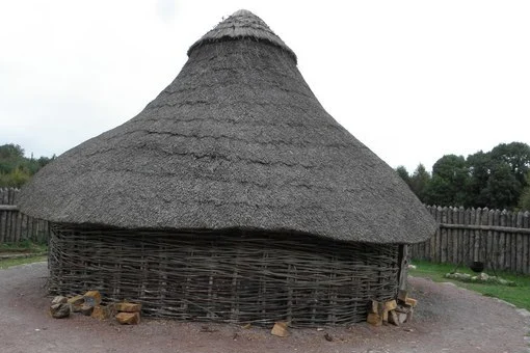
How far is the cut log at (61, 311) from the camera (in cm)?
669.1
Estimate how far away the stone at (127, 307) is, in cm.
646.5
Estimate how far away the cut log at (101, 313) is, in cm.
665.6
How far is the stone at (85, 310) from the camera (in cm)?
677.9
